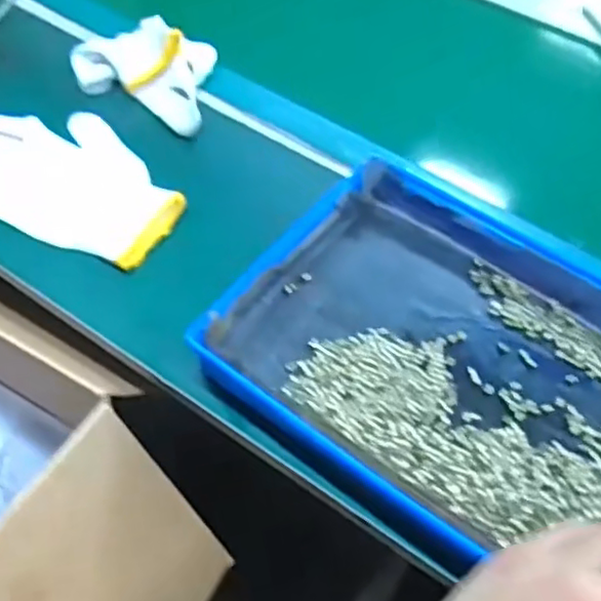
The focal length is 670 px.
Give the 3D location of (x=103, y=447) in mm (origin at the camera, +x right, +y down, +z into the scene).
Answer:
(-134, 100, 449)

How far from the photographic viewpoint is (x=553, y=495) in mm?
434

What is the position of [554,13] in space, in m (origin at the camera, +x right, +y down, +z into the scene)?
(0.287, -0.324, 0.782)

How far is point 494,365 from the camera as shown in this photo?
1.612ft

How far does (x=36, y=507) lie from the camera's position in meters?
0.414

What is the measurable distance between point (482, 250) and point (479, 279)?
2.4 centimetres

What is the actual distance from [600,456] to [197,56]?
489mm

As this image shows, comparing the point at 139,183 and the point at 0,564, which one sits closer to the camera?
the point at 0,564

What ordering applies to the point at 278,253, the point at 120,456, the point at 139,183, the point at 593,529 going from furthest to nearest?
1. the point at 139,183
2. the point at 278,253
3. the point at 120,456
4. the point at 593,529

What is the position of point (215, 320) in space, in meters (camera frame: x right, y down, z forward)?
(-0.058, 0.014, 0.457)

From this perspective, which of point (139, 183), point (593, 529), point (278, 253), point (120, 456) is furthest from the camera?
point (139, 183)

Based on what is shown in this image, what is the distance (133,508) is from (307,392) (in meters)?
0.149

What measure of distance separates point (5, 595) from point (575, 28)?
77.6cm

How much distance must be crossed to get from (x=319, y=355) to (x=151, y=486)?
6.13 inches

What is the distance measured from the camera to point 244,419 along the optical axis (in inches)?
18.37

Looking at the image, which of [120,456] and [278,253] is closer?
[120,456]

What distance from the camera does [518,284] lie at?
20.79 inches

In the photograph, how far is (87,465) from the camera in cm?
44.1

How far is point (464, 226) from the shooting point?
542 mm

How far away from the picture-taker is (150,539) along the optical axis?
481 mm

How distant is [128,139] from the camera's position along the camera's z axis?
1.977 ft

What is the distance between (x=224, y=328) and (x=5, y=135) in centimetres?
29.2

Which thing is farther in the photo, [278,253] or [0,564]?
[278,253]
